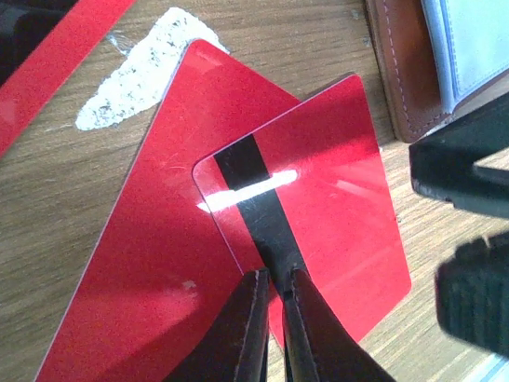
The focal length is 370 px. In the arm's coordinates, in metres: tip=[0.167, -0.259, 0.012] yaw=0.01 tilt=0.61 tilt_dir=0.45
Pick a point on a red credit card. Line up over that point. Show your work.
Red credit card: pixel (305, 177)
Where the gripper would land: (267, 287)
Gap right in the picture ≈ 0.012 m
Gap up in the picture ≈ 0.029 m
Picture right, in the arm's axes = (cos(yaw), sin(yaw)) = (cos(0.01), sin(0.01)) = (1.000, 0.010)
Picture up, in the arm's axes = (-sin(yaw), cos(yaw)) = (-0.010, 1.000)
Move = gap right · picture right + gap up · picture up = 0.012 · (1.000, 0.010) + 0.029 · (-0.010, 1.000) = (0.012, 0.029) m
Target = tip + move = (0.167, -0.259) + (0.012, 0.029) = (0.179, -0.230) m
Length of the move = √(0.012² + 0.029²) = 0.031 m
Lined up before moving (within 0.02 m)? 0.031 ≥ 0.02, so no
